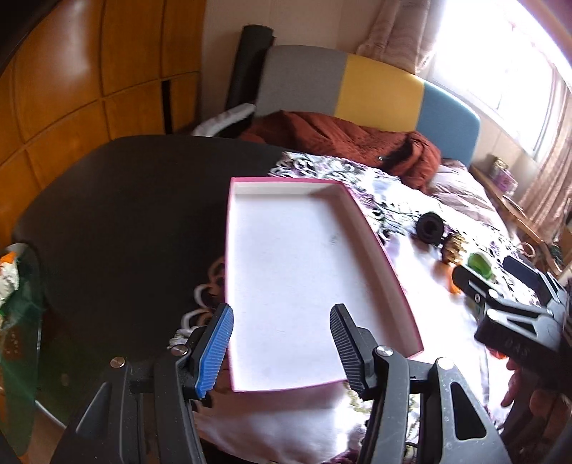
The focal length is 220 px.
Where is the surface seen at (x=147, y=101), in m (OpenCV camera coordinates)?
(-0.646, -0.716, 0.733)

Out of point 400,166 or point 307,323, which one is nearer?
point 307,323

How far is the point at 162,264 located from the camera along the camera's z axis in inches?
9.73

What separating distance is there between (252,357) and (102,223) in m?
0.326

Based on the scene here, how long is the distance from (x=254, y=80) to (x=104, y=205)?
3.168 ft

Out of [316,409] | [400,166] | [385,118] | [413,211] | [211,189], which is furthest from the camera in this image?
[385,118]

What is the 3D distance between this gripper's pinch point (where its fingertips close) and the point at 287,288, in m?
0.112

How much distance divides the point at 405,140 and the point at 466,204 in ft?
1.090

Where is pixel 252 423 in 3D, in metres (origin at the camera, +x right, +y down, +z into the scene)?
(-0.025, 0.152, 0.146)

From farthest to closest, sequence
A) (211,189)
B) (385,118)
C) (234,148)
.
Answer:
(385,118)
(234,148)
(211,189)

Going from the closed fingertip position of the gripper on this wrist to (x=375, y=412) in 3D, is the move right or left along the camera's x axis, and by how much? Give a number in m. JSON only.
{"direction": "right", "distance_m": 0.029}

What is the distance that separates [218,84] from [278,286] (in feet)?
4.657

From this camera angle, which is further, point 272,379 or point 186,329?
point 186,329

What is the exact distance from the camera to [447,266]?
1.004 feet

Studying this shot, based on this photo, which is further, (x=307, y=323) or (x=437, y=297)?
(x=437, y=297)

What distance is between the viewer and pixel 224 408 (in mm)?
153

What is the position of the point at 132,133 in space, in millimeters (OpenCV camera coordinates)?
(-694, -544, 749)

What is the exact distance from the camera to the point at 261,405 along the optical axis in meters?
0.158

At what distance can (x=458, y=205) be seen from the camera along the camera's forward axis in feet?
1.780

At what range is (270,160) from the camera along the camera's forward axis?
44.9 cm

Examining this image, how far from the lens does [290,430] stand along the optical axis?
144 mm

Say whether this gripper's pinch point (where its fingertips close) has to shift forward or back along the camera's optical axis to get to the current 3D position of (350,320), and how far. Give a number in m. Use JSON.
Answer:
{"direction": "back", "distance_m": 0.036}

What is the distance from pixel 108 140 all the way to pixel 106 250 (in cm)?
75.9

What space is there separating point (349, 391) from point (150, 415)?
0.194m

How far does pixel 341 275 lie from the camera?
26.2 cm

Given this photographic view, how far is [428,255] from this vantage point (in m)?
0.315

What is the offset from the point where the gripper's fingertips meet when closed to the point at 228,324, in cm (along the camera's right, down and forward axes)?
(-2.6, 0.3, -2.6)
